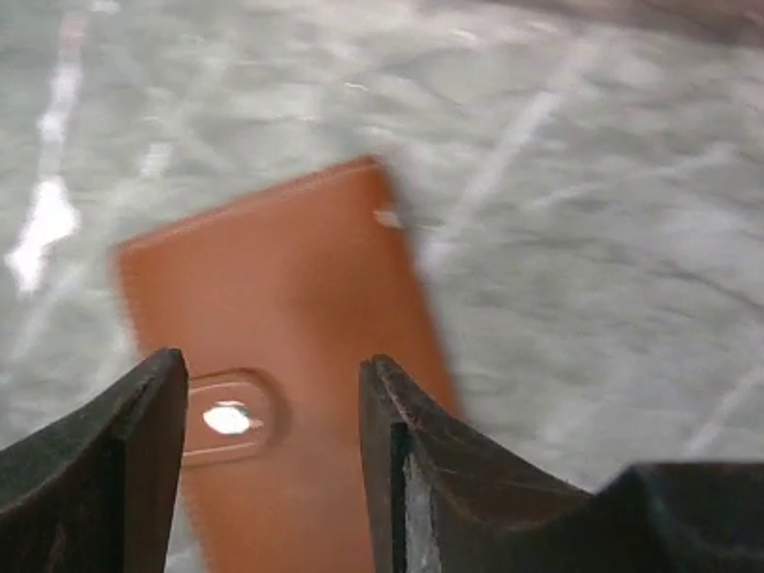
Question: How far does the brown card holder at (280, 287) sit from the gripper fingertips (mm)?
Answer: Approximately 39 mm.

